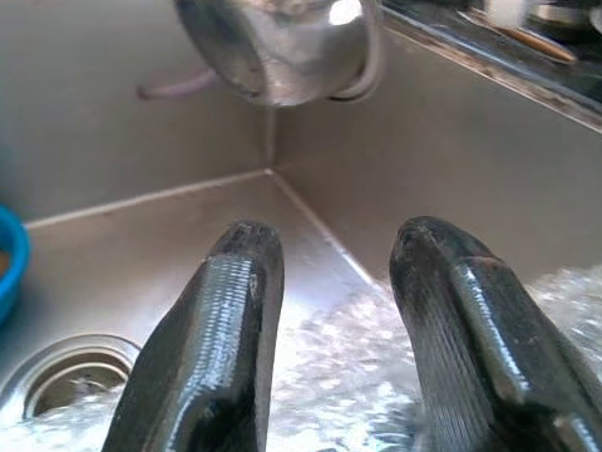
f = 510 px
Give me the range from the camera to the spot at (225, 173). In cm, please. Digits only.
56.8
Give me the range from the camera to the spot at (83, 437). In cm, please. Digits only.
11.1
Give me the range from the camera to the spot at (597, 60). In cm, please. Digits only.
29.9
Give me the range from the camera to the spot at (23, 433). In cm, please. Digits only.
11.5
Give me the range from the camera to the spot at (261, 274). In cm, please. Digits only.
7.5
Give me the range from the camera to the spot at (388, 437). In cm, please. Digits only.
10.0
